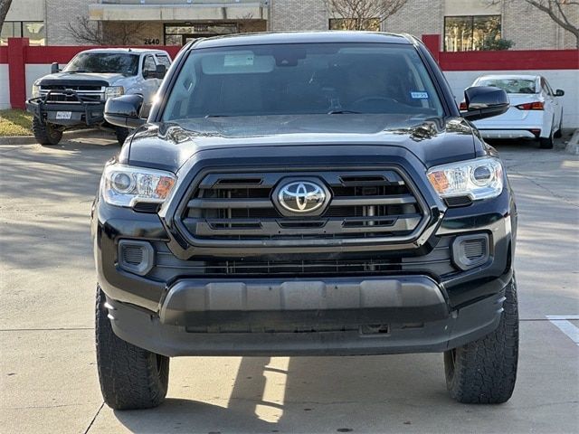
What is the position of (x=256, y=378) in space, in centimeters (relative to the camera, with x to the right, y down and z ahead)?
(-18, 86, 525)

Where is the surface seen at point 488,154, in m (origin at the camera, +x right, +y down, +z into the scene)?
(0.89, -0.28, 4.41)

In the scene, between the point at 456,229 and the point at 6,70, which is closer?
the point at 456,229

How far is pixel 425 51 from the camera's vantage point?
229 inches

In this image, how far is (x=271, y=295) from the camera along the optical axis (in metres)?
3.89

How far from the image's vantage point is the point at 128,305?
4121 mm

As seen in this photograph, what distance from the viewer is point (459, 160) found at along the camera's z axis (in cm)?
420

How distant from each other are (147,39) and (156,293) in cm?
3561

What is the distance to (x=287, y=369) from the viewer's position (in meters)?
5.42

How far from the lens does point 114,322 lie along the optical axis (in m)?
4.23

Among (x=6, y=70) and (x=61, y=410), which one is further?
(x=6, y=70)

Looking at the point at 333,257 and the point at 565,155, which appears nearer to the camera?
the point at 333,257

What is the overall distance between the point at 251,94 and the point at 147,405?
188 centimetres

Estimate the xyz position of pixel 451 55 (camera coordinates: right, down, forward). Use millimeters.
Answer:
(3776, -3755, 22906)

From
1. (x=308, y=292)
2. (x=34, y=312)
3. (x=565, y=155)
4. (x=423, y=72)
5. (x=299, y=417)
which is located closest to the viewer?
(x=308, y=292)

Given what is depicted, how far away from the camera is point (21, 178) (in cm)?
1420

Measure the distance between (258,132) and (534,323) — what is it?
8.71 feet

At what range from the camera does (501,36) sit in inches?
1431

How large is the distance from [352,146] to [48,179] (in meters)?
10.7

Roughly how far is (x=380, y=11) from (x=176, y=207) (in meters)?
29.4

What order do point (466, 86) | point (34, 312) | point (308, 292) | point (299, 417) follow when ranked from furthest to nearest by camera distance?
point (466, 86) > point (34, 312) > point (299, 417) > point (308, 292)

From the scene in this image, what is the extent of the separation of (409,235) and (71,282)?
4.16 metres

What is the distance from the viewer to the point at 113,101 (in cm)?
592
